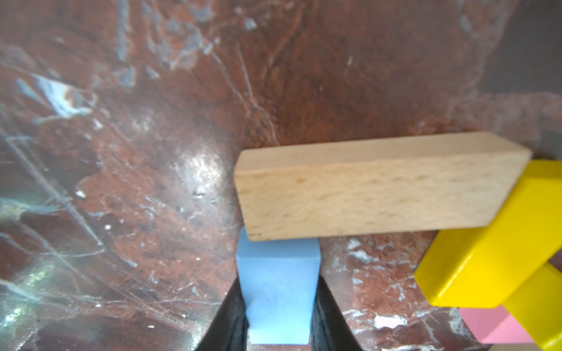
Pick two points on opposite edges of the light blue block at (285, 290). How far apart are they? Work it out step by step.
Real size ~ 2.9 cm
Endpoints: (240, 284), (315, 295)
Apparent size = sqrt((315 - 240)**2 + (295 - 284)**2) = 76 px
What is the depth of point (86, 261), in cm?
9.0
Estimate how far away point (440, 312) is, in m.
0.112
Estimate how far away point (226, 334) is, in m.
0.061
